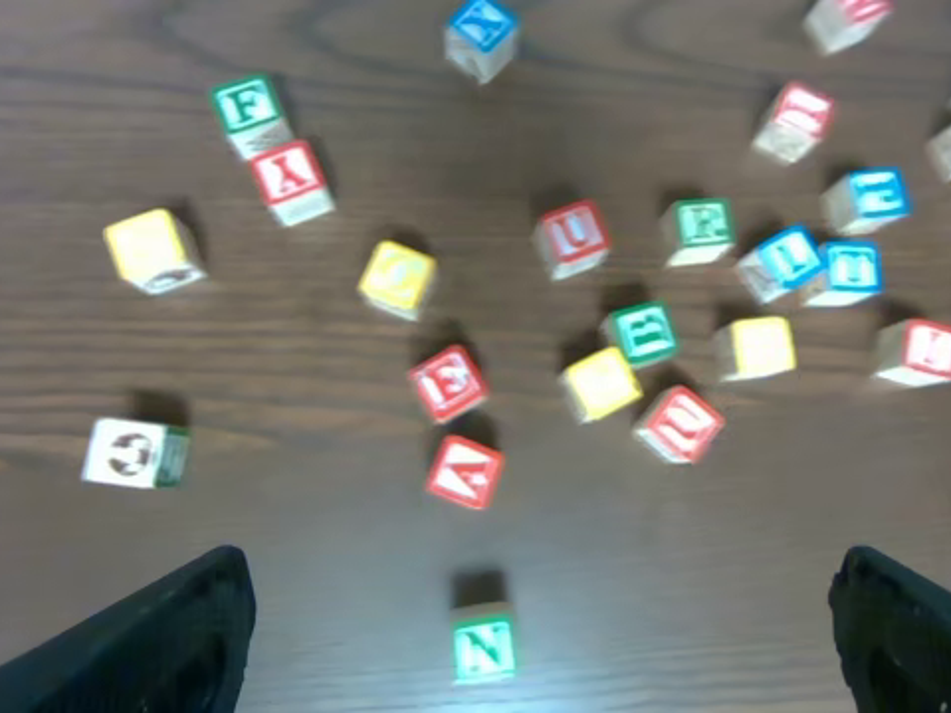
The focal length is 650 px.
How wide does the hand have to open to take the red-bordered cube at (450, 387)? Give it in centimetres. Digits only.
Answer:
3.2
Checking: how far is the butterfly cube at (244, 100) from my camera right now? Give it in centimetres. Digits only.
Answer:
33.9
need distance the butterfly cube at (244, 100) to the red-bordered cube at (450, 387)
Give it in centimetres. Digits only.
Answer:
18.8
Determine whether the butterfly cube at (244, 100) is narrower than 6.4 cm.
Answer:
yep
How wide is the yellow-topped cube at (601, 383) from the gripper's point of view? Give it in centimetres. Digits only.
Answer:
3.4
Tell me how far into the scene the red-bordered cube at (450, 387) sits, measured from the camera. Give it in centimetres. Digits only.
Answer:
32.7
